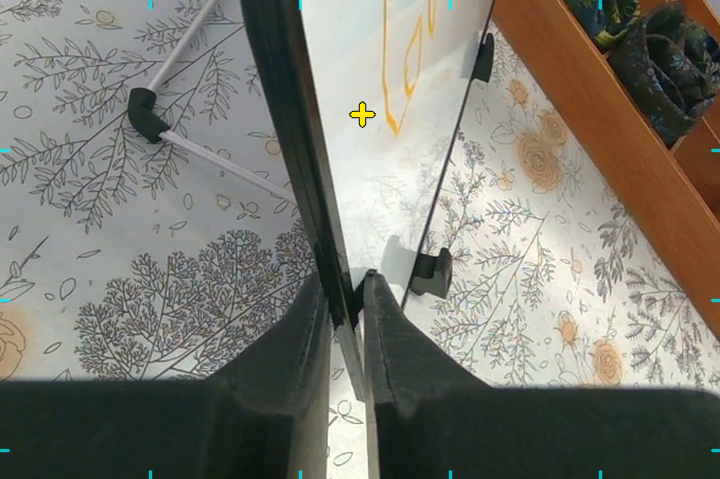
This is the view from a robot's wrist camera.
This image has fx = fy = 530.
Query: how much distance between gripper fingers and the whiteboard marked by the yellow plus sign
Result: roughly 5.9 cm
